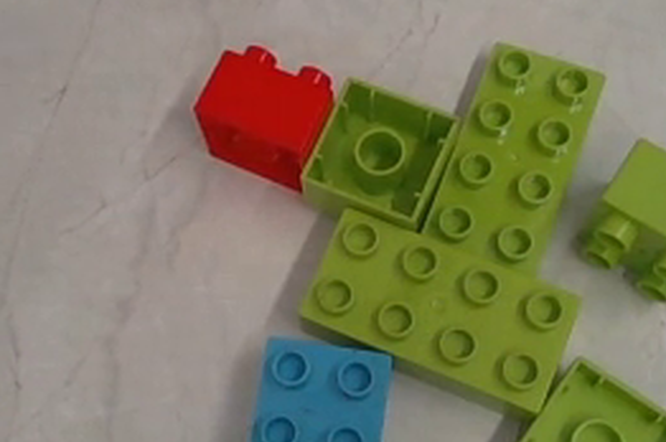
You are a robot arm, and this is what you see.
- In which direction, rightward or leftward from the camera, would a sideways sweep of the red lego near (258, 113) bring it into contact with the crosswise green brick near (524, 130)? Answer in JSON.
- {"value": "rightward"}
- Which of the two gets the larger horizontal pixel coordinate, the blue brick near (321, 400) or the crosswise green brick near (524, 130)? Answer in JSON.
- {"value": "the crosswise green brick"}
